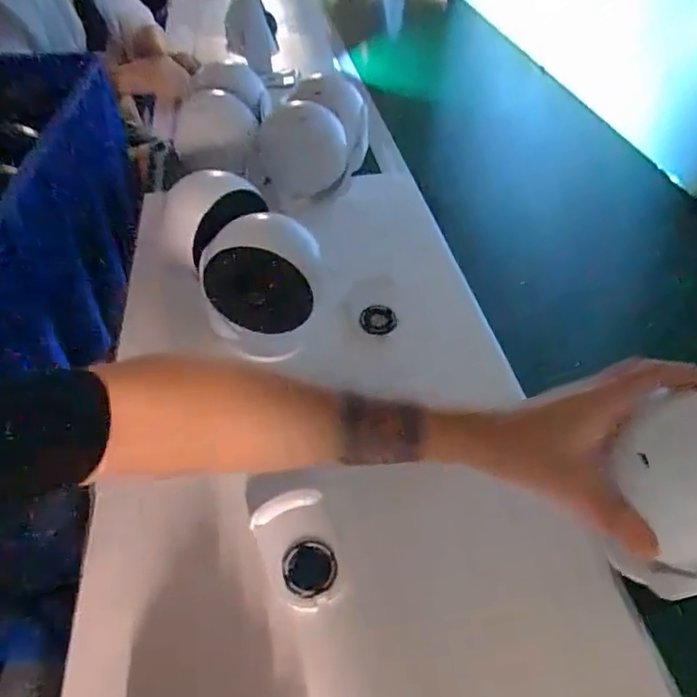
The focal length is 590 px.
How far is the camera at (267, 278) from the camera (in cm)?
56.1
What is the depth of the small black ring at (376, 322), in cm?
63.4
